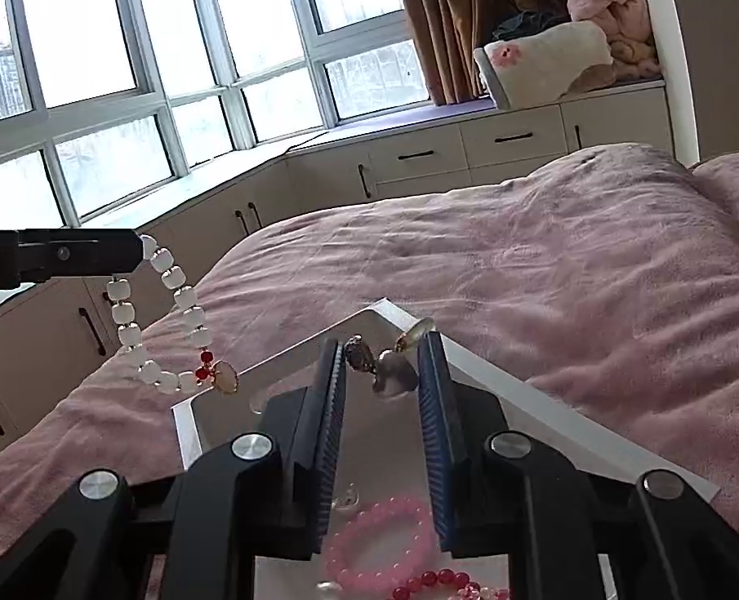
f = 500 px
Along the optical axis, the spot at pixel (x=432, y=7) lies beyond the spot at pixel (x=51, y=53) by 30 cm.
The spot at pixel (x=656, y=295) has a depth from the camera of 35 cm.
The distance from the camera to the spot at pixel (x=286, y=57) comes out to 236 cm.
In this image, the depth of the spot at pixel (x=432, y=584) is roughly 26 cm.
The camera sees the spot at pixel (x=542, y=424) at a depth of 22 cm.
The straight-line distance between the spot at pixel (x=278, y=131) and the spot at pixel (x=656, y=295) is 252 cm.
